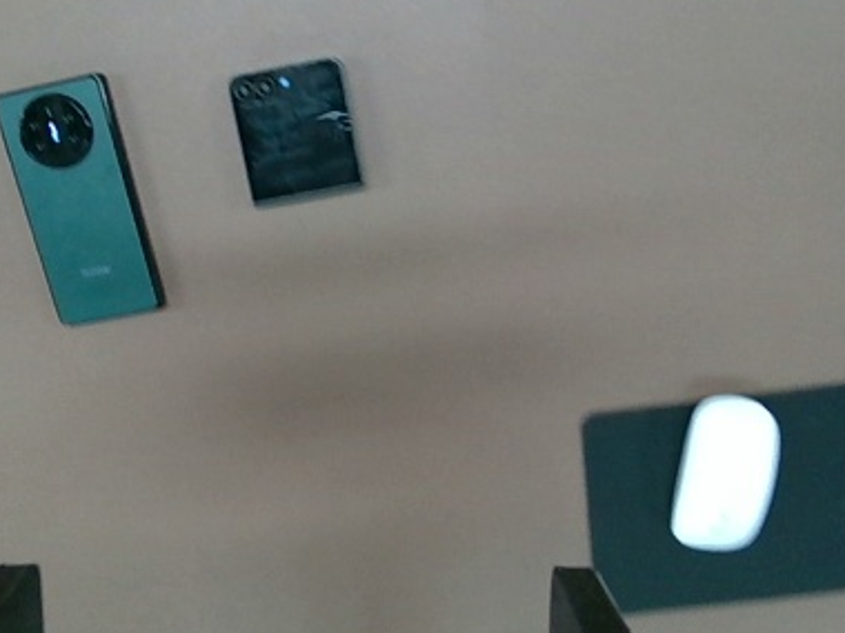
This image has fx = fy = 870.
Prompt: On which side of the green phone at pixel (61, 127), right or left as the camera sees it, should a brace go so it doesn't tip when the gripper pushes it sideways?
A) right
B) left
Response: B

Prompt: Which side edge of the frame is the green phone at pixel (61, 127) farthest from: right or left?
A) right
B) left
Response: A

